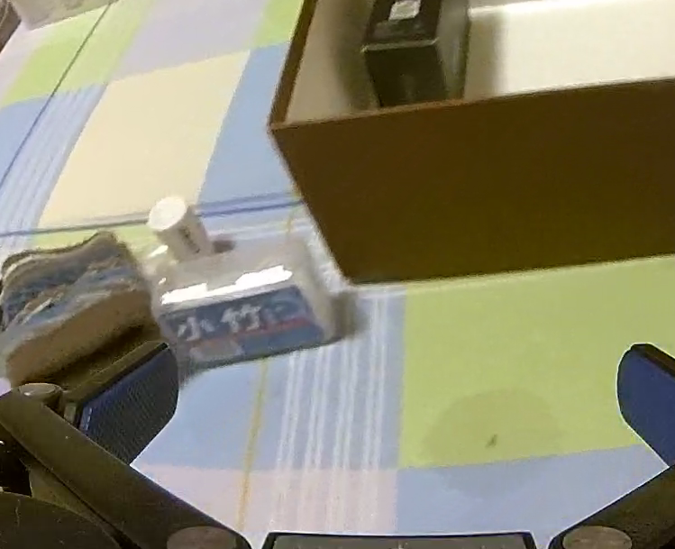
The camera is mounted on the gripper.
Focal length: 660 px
Pixel (188, 289) appears at a camera distance of 33.4 cm.
The camera sees pixel (561, 453) at a depth of 28.4 cm.
The photo places pixel (521, 391) at a depth of 30.7 cm.
The distance from pixel (60, 109) to pixel (521, 391) is 48.5 cm.
The depth at pixel (104, 105) is 55.8 cm.
Measured from the camera, pixel (29, 26) is 70.1 cm away.
The nearer to the camera, of pixel (60, 109) and pixel (624, 327), is pixel (624, 327).
distance from pixel (624, 327) to pixel (188, 289) is roughly 21.6 cm
